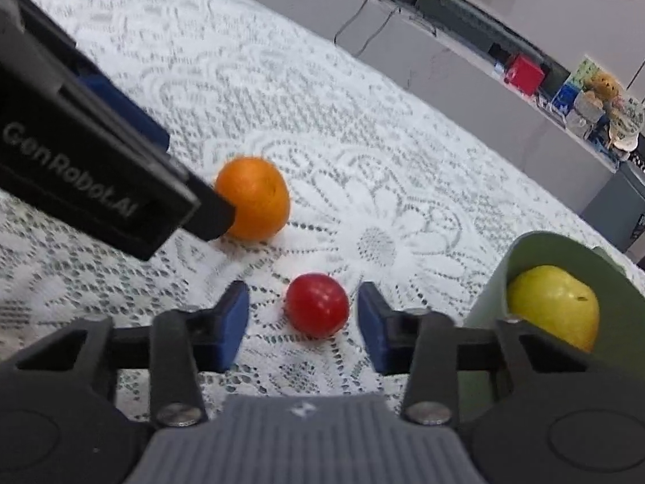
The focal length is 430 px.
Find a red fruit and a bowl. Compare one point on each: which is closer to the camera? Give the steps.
Red fruit: pixel (317, 304), depth ≈ 19.3 cm
Bowl: pixel (613, 291), depth ≈ 22.1 cm
Comparison: 19.3 < 22.1
Answer: red fruit
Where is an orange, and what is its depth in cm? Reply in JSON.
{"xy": [254, 198], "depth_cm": 21.5}
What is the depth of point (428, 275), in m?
0.273
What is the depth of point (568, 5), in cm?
143.1
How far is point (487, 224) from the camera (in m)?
0.365
